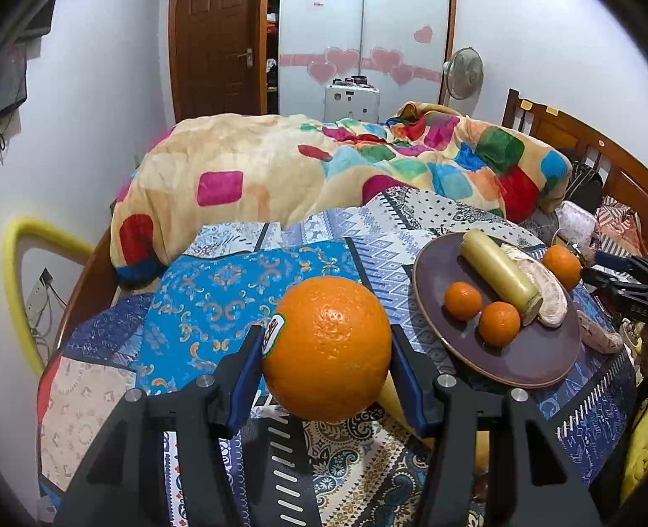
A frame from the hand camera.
closer to camera: point [332, 117] or point [494, 186]?

Closer: point [494, 186]

Please tell me the depth of the colourful blanket seen at [326, 170] as seen from the camera. A rough figure will do. Not visible? Then just say "none".

I'd say 51 centimetres.

Point to a large orange. Not visible? Then just say "none".

[326, 347]

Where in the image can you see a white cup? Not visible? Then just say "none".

none

